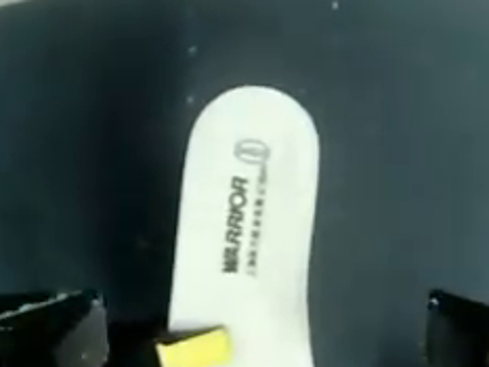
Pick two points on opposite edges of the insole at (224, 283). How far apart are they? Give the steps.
Actual span ≈ 7.0 cm
Opposite edges: (173, 282), (307, 285)
Span in pixels = √((307 - 173)² + (285 - 282)²) = 134 px
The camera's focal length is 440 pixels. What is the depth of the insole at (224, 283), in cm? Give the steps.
Distance from the camera = focal length × actual span / span in pixels = 440 × 7.0 / 134 = 23.0 cm
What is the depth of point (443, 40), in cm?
34.7
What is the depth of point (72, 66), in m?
0.377
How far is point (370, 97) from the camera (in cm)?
36.1
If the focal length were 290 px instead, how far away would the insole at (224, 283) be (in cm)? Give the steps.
Distance from the camera = focal length × actual span / span in pixels = 290 × 7.0 / 134 = 15.1 cm
